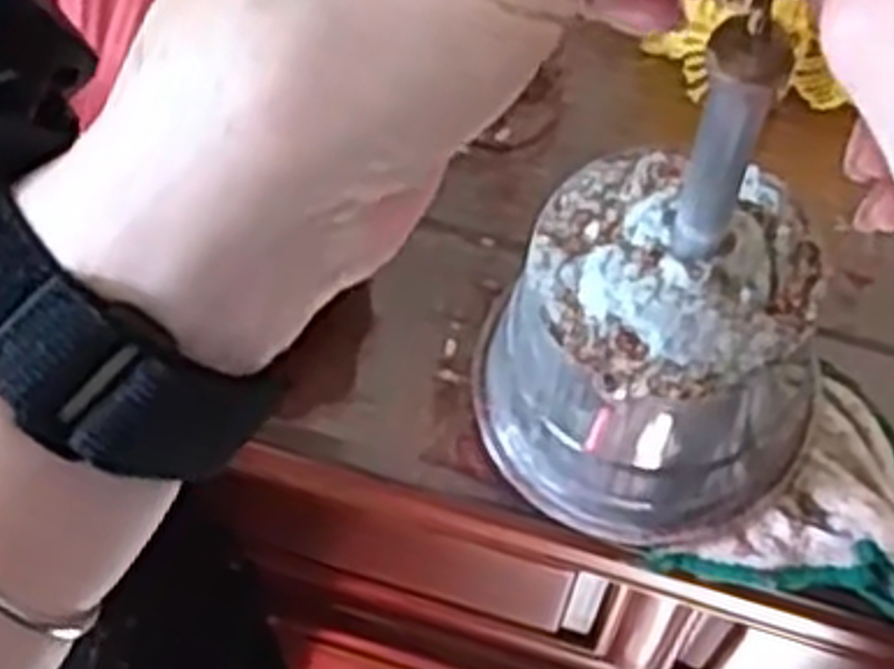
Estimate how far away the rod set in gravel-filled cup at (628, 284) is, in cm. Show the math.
Endpoints: (781, 27), (558, 524)
Physical span ~ 12.3 cm
Span in pixels = sqrt((781 - 558)**2 + (524 - 27)**2) = 545 px
Focal length ~ 1470 px
Depth = focal length * physical span / span in pixels = 1470 * 12.3 / 545 = 33.2 cm
